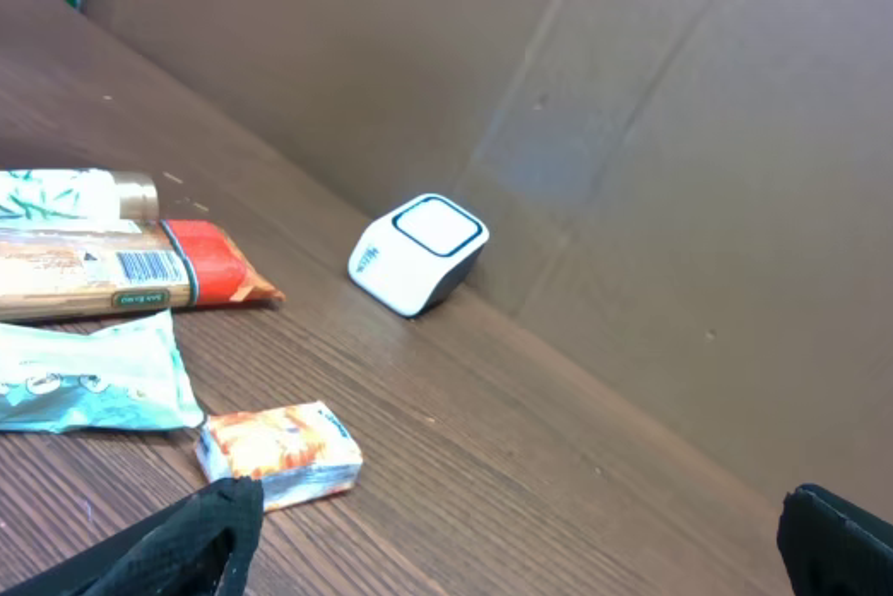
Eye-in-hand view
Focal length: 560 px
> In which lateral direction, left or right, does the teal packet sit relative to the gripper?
left
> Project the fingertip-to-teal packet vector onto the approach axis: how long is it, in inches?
6.2 in
